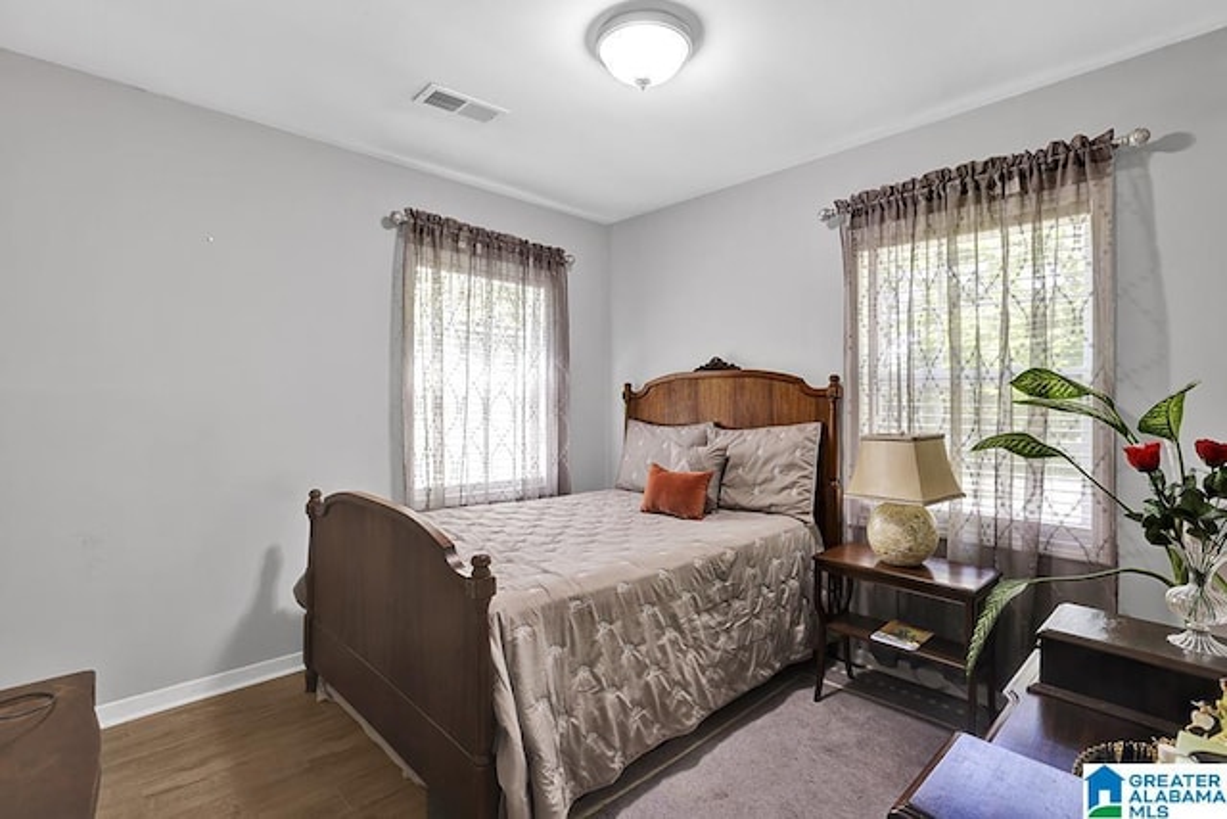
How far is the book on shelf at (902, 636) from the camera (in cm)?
241.8
